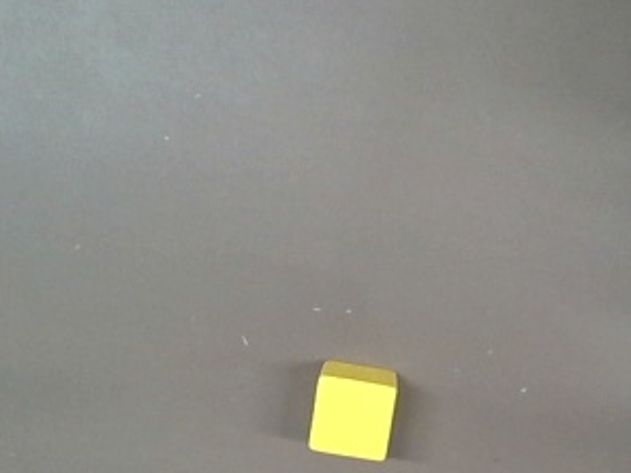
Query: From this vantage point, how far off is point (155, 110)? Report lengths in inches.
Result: It's about 22.5 inches away.
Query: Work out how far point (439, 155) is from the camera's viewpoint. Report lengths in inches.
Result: Maybe 21.6 inches.
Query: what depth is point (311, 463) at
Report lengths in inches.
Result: I'd estimate 22.5 inches.
